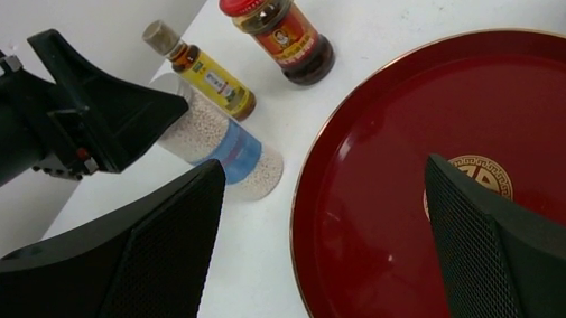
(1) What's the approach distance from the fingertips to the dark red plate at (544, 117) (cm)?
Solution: about 13.9cm
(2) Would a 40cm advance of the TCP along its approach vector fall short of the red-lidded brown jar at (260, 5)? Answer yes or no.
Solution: no
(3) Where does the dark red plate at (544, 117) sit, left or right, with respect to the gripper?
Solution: right
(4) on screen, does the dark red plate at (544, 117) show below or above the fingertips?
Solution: above
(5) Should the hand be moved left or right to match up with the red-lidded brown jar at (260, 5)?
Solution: left
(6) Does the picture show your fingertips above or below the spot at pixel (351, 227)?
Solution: above
